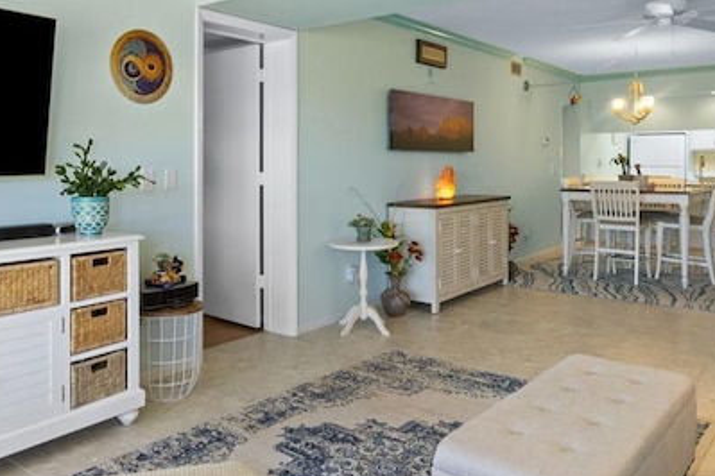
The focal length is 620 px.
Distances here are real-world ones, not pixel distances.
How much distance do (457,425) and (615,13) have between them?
3837mm

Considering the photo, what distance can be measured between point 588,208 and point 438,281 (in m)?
3.00

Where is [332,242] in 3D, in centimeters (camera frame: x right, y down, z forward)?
(-19, 3, 453)

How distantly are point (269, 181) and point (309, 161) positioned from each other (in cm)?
32

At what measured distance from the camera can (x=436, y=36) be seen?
5625 millimetres

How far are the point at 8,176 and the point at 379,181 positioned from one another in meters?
2.98

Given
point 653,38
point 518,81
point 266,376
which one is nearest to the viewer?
point 266,376

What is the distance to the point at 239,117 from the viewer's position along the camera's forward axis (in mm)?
4477

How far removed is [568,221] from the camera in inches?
267

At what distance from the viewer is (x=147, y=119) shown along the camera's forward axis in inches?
130

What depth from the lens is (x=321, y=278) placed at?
15.2 ft

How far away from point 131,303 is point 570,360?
1.91 meters

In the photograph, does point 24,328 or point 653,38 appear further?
point 653,38

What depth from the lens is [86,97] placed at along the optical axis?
299cm

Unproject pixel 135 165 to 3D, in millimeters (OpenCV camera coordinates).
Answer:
(-1196, -391, 3254)

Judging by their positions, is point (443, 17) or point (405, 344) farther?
point (443, 17)

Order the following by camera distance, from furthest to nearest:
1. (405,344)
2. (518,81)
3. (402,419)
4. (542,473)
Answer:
1. (518,81)
2. (405,344)
3. (402,419)
4. (542,473)

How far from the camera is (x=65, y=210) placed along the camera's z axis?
2961 millimetres

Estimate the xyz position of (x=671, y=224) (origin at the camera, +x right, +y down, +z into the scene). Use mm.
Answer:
(3128, -148, 6401)

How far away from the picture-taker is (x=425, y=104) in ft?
18.0

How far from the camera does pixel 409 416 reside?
302 centimetres

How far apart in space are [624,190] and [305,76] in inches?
140
